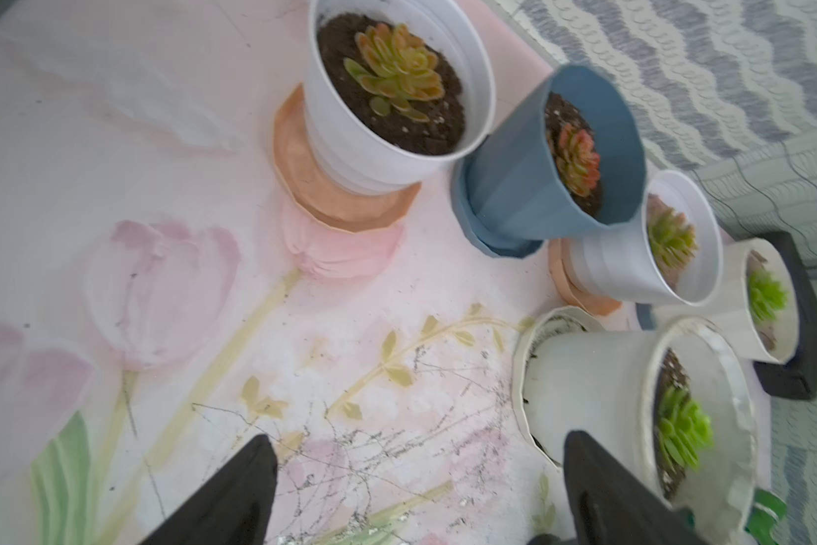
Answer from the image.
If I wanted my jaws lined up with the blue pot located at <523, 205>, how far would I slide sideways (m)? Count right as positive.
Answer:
0.089
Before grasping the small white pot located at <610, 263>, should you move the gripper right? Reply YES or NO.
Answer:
YES.
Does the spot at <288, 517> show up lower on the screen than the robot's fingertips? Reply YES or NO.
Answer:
YES.
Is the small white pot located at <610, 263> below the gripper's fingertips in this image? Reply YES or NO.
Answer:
NO.
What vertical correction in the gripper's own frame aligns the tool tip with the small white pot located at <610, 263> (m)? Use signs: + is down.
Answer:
0.067
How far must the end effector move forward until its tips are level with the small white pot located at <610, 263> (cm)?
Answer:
24.2
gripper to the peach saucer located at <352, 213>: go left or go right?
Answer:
left
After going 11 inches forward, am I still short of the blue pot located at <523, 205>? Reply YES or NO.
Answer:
NO.
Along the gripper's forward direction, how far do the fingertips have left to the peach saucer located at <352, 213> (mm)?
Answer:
227
